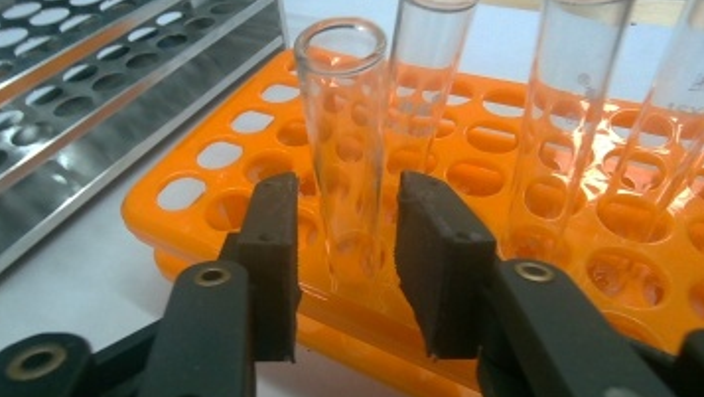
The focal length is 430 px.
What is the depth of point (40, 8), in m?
0.213
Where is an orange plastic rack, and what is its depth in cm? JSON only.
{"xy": [186, 206], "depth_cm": 14.9}
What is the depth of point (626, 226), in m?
0.122
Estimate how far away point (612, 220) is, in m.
0.124
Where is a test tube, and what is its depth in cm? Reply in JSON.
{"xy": [588, 0], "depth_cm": 7.5}
